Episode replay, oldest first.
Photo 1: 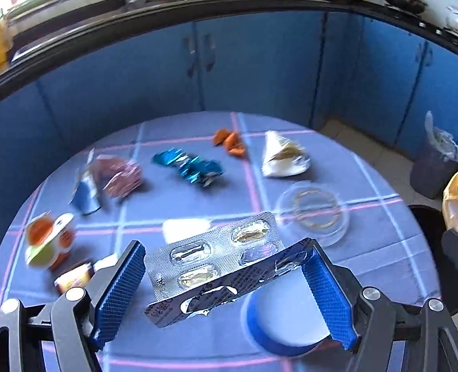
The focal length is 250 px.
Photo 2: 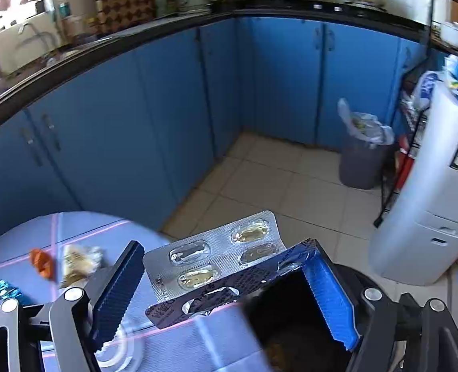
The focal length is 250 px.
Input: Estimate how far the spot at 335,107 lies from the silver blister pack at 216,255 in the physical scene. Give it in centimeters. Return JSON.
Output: {"result_cm": 124.7}
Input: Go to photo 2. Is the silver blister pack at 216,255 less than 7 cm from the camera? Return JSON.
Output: {"result": false}
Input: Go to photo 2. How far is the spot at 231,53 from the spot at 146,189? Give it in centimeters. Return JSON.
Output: {"result_cm": 78.8}
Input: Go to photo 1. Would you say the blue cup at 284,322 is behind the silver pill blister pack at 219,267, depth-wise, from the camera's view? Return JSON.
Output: {"result": true}
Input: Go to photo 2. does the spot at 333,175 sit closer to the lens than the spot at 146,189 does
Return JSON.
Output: {"result": false}
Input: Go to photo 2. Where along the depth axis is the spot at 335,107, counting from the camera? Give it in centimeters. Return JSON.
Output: {"result_cm": 114.7}
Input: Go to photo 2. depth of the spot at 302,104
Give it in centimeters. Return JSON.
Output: {"result_cm": 122.0}
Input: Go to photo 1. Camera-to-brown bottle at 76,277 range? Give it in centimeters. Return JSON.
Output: {"result_cm": 17.8}
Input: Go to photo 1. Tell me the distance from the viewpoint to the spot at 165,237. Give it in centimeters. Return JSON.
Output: {"result_cm": 25.7}
